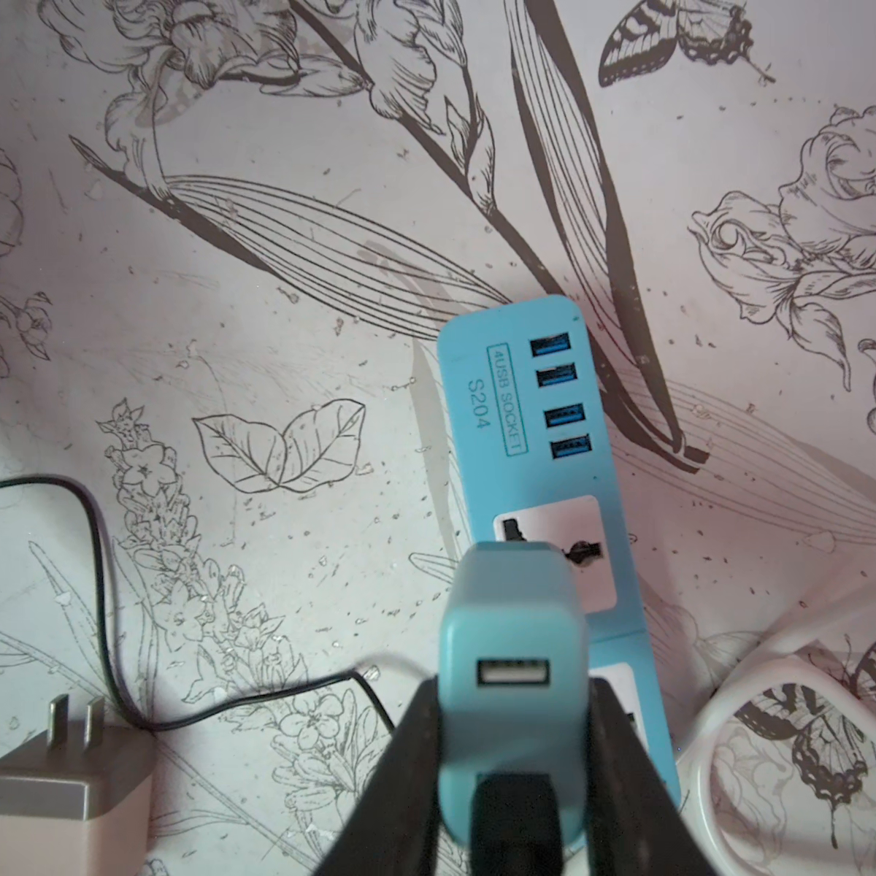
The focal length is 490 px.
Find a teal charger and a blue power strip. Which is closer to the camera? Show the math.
Teal charger: at (512, 658), depth ≈ 8.4 cm
Blue power strip: at (532, 442), depth ≈ 15.6 cm
Comparison: 8.4 < 15.6
Answer: teal charger
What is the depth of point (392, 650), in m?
0.18
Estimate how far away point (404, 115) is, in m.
0.19
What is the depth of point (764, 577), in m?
0.18
